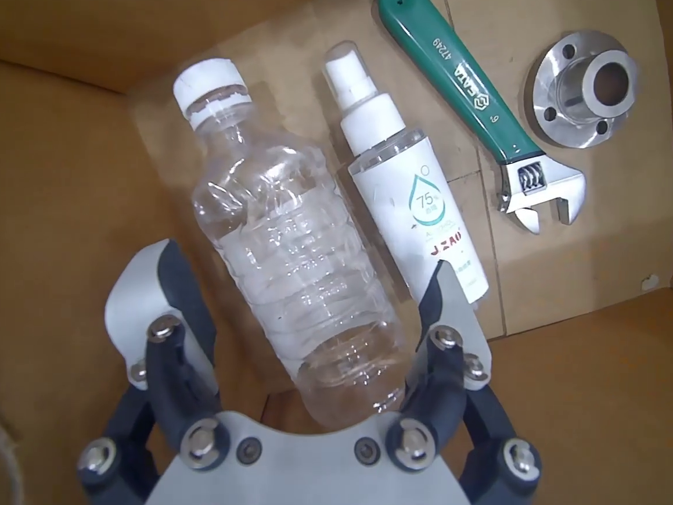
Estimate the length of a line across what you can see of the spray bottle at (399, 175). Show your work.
Actual size ≈ 3.9 cm
Edge pixels: (360, 194), (437, 159)
Apparent size = √((437 - 360)² + (194 - 159)²) = 85 px
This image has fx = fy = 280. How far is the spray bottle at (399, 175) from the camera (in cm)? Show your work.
Distance = focal length × actual size / apparent size = 280 × 3.9 / 85 = 12.8 cm
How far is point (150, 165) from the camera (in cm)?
17.8
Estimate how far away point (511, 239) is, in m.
0.162
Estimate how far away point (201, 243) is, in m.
0.188
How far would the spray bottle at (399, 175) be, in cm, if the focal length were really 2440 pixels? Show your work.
Distance = focal length × actual size / apparent size = 2440 × 3.9 / 85 = 112.0 cm
